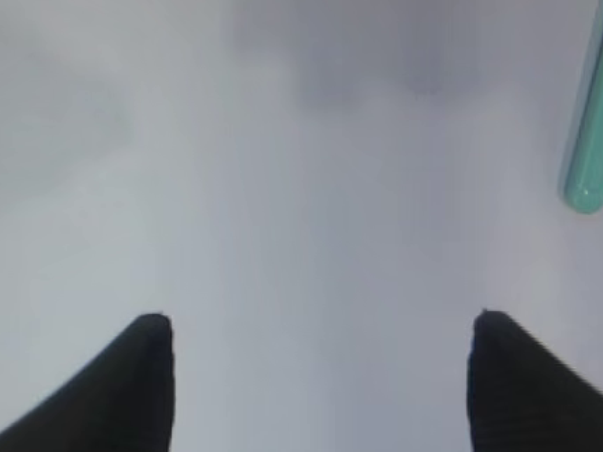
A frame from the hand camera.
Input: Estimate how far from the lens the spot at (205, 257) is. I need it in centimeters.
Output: About 26.3 centimeters.
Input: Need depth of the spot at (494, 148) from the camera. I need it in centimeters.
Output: About 27.2 centimeters.
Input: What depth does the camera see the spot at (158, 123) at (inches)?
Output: About 10.0 inches.
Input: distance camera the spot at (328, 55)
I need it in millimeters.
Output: About 258 millimeters.
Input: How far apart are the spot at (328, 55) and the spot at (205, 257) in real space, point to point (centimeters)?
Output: About 9.0 centimeters.
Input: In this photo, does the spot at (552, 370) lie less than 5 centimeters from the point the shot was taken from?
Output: No.
